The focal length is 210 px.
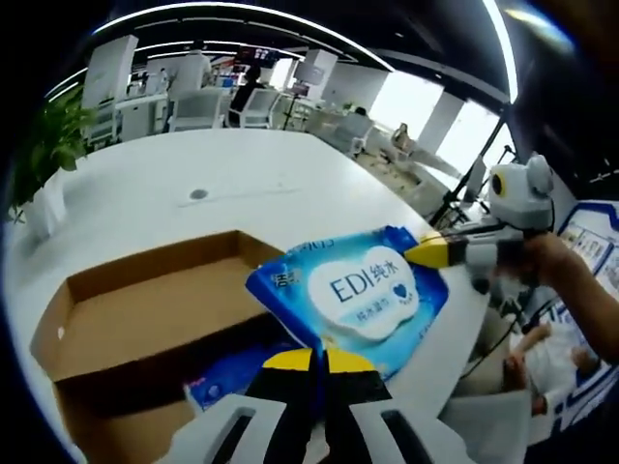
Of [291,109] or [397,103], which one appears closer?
[291,109]

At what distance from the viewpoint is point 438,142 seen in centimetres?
328.9

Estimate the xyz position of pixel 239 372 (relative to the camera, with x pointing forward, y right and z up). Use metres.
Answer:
(0.158, -0.075, -0.111)

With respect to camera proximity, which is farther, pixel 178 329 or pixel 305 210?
pixel 305 210

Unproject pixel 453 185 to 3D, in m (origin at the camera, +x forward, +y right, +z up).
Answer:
(1.918, 1.542, 0.799)

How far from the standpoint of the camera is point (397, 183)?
3.280 m

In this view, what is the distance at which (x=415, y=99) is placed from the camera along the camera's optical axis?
320.3 cm

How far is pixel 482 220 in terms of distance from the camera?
7.30 inches

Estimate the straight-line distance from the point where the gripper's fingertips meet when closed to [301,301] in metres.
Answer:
0.023

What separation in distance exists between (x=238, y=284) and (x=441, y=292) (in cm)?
22.3

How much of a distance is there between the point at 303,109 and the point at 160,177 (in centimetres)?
424.2

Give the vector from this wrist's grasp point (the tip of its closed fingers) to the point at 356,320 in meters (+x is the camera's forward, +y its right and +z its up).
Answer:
(0.006, 0.027, 0.006)

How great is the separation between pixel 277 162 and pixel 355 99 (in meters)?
5.241

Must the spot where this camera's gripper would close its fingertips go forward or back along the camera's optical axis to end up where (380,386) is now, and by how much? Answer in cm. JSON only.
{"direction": "back", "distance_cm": 5.6}

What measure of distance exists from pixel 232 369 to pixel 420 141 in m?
4.800

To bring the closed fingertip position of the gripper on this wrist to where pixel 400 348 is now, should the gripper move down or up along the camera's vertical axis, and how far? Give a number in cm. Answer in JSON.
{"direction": "down", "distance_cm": 2.0}

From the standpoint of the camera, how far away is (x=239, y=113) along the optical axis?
175.2 cm

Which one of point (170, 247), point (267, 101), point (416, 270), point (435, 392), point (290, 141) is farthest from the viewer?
point (267, 101)

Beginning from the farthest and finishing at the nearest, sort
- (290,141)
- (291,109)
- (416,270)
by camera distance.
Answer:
(291,109), (290,141), (416,270)

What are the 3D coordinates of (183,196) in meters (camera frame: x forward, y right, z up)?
(0.363, -0.299, 0.125)

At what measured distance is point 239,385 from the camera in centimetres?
14.8

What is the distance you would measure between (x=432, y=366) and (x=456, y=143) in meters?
4.472

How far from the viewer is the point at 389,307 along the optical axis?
0.491 ft

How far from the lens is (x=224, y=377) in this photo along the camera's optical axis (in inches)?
5.88

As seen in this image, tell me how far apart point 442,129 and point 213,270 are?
4.711 metres

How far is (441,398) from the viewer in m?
0.236
